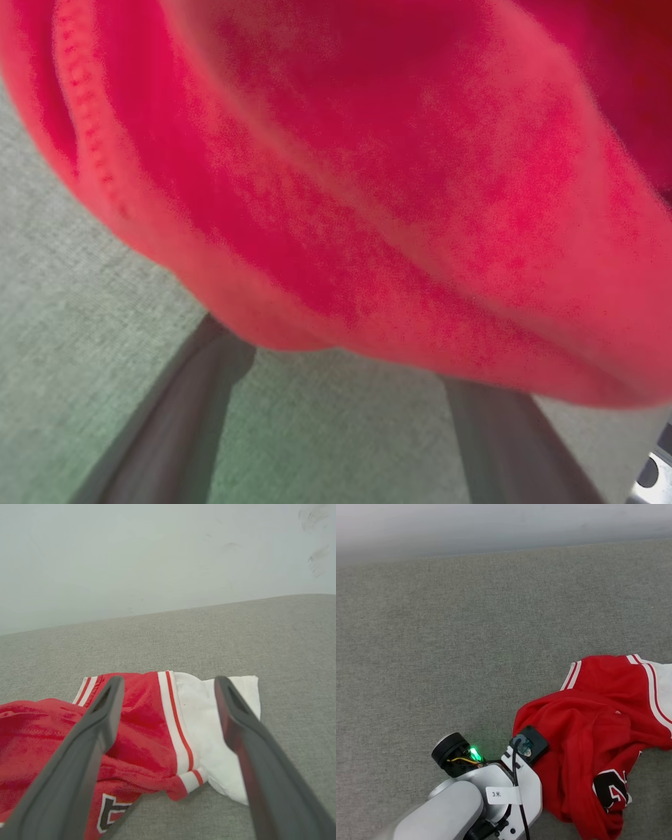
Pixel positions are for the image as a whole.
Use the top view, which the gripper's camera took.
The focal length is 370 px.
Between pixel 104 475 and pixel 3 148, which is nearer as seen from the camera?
pixel 104 475

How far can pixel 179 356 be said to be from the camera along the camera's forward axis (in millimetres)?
71

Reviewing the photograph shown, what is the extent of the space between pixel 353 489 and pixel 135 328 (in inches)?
2.68

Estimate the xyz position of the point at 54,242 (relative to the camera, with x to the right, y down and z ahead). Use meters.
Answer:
(-0.064, -0.002, 0.085)

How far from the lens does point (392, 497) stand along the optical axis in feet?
0.324

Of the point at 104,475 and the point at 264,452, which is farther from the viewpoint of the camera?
the point at 264,452

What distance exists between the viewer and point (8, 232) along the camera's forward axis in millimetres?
84

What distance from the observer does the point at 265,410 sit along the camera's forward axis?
3.64 inches

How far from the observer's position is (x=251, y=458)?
3.64 inches

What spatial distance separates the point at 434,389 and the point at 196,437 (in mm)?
62

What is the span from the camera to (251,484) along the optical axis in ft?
0.304

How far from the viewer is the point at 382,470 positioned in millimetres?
98

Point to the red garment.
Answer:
(400,169)

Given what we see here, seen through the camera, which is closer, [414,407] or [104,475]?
[104,475]

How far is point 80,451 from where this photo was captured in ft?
0.282

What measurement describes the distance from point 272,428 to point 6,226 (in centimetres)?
7.7

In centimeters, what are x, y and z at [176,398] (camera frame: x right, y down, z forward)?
(-2.7, 2.5, 6.4)

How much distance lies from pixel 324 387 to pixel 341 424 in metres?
0.010
